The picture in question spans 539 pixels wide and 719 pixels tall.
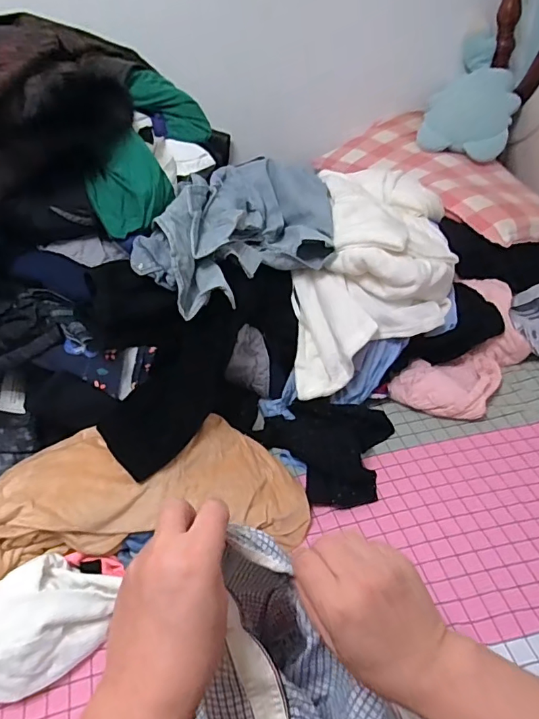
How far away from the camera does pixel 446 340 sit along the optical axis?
1.020 metres

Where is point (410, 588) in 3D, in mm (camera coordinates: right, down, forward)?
(103, 167, 352)

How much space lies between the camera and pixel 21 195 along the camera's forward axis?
2.558 feet

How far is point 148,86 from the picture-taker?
1.032 metres

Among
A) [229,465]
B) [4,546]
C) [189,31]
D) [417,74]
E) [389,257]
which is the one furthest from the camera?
[189,31]

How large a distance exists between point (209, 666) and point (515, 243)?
1.183 meters

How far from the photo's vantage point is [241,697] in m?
0.384

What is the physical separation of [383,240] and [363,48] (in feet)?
3.285

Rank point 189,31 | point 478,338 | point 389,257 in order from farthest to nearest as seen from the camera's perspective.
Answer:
point 189,31
point 478,338
point 389,257

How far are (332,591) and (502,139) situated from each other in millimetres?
1489

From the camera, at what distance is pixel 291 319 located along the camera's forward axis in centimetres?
98.5

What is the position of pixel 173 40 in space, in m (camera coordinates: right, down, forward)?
(-0.338, -1.128, 1.706)

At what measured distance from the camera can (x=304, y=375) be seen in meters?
0.972

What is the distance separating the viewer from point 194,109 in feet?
3.515

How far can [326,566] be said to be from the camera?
36.0 cm

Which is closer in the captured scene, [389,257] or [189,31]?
[389,257]

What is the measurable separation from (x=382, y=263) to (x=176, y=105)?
57.7cm

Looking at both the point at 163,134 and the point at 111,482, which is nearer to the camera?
the point at 111,482

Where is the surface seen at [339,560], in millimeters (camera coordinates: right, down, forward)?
(52, 150, 361)

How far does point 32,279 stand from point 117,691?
0.759 meters

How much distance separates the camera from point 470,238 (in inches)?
46.79

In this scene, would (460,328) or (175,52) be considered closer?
(460,328)

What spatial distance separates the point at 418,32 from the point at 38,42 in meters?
1.144
